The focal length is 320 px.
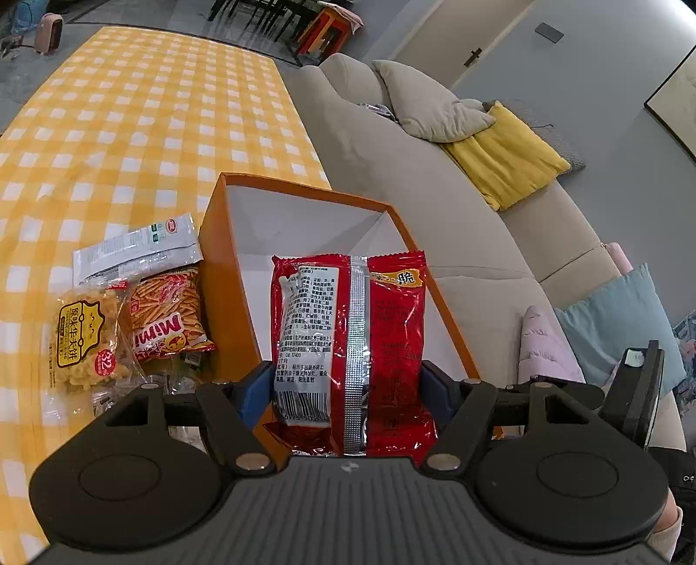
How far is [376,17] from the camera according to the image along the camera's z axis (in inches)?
79.68

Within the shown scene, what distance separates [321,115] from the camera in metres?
0.904

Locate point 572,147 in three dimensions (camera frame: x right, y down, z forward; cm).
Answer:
(98.0, -62.8, 107.3)

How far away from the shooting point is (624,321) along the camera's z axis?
2.335ft

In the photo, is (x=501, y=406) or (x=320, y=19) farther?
(x=320, y=19)

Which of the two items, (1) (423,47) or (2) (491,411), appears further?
(1) (423,47)

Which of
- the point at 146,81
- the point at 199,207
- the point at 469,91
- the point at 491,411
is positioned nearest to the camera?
the point at 491,411

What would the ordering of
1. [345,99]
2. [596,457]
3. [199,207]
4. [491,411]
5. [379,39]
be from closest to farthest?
[596,457]
[491,411]
[199,207]
[345,99]
[379,39]

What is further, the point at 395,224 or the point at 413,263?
the point at 395,224

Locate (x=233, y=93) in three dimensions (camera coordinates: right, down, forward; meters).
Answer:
(-0.247, -0.420, 0.570)

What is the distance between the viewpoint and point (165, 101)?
43.8 cm

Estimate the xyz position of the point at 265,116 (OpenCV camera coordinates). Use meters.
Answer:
(-0.170, -0.355, 0.579)

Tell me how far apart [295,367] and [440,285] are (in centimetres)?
53.8

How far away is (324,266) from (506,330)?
58.4 centimetres

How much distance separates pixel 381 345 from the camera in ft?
0.421

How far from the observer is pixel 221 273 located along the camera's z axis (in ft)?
0.773

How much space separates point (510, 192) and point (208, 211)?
1080 mm

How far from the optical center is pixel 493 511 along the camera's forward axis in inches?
1.70

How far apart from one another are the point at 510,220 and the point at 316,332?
1.174m

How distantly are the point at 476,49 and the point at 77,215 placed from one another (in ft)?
10.641

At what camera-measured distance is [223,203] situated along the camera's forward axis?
0.793 feet

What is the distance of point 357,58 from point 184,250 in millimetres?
2705

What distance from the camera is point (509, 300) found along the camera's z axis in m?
0.708
